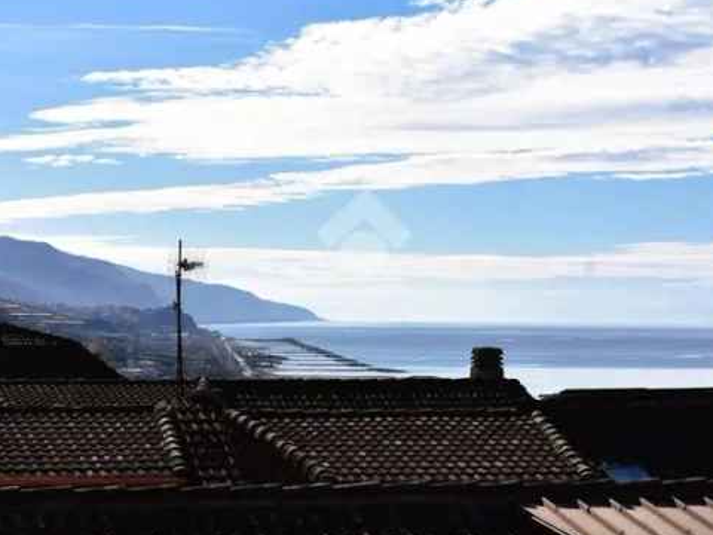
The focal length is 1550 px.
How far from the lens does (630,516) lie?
14950mm

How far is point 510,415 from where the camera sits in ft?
106

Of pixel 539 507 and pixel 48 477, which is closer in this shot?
pixel 539 507

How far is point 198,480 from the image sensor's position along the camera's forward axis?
2616cm

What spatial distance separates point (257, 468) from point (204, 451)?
1607 mm

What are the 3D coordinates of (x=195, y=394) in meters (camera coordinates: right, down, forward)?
(-3.22, 2.54, 31.03)

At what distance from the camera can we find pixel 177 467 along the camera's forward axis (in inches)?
1041

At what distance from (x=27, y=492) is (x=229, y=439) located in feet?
49.9

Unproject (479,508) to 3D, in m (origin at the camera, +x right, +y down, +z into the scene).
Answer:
(1.16, 2.29, 14.73)

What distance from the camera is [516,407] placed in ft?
118

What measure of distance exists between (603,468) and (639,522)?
2046 cm

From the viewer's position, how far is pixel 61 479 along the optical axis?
26.0 m

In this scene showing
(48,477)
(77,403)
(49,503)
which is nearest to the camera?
(49,503)

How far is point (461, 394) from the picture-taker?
38.6 metres

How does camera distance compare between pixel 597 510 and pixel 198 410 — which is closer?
pixel 597 510

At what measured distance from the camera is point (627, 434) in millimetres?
40072

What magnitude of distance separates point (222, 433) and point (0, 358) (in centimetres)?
3430

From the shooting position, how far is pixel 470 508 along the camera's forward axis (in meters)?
14.7

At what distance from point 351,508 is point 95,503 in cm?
235

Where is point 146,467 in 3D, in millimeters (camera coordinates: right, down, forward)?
(-3599, 3421, 26615)

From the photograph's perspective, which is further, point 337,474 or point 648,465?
point 648,465

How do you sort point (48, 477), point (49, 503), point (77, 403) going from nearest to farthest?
point (49, 503)
point (48, 477)
point (77, 403)

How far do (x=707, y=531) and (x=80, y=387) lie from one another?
29208mm
